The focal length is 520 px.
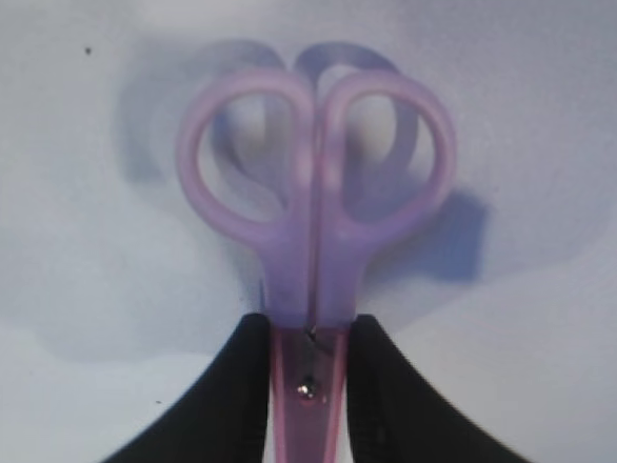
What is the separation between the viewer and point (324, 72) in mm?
101

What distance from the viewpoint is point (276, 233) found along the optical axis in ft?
0.373

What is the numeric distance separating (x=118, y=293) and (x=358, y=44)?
0.252ft

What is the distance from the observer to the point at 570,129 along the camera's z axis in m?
0.108

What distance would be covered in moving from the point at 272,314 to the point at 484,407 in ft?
0.209

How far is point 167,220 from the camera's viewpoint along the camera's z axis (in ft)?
0.373

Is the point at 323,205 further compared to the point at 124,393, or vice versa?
the point at 124,393

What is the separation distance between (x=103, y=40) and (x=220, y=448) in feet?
0.249

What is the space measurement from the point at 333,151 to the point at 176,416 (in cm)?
5.8

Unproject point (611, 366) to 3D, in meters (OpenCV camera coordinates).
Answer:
(0.076, 0.034, 0.135)

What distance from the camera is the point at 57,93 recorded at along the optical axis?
0.101m

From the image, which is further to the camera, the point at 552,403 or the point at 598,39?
the point at 552,403

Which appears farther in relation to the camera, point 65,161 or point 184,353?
point 184,353

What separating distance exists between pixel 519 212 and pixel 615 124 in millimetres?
25

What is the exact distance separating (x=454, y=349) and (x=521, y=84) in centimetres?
6.5

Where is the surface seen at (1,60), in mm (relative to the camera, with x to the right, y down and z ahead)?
(-59, -33, 98)

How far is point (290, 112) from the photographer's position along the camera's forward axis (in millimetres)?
106

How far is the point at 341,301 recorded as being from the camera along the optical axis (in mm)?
119

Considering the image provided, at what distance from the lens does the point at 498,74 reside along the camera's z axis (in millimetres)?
103

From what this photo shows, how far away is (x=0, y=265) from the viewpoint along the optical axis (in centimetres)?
11.7

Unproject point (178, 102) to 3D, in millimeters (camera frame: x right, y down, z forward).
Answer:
(-26, -26, 103)
